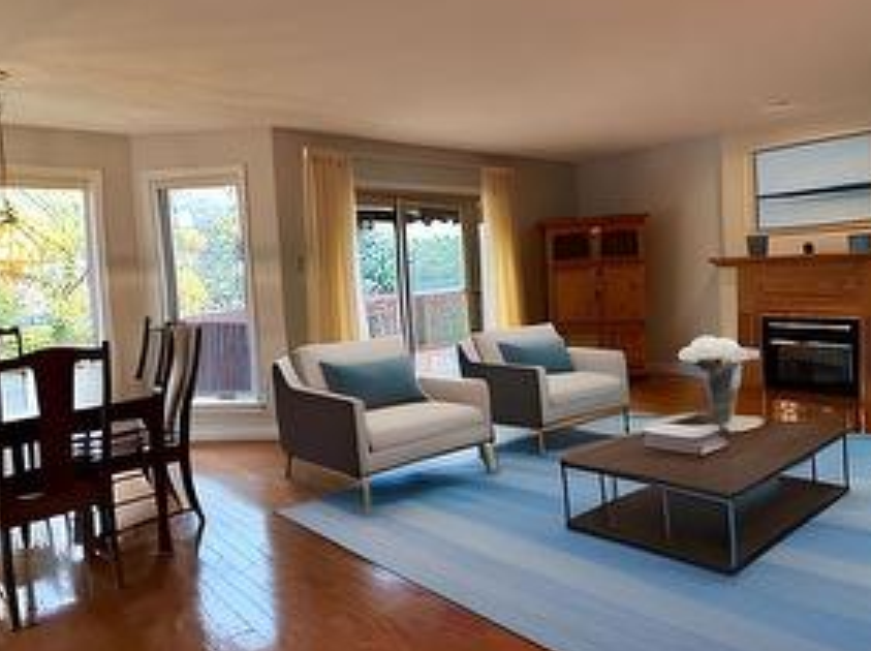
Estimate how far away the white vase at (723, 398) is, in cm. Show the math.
Endpoints: (726, 362), (721, 428)
True size ≈ 32.0 cm
Size in the image = √((726 - 721)² + (428 - 362)²) = 66 px
Focal length ≈ 680 px
Distance = focal length · true size / size in the image = 680 · 32.0 / 66 = 329.7 cm
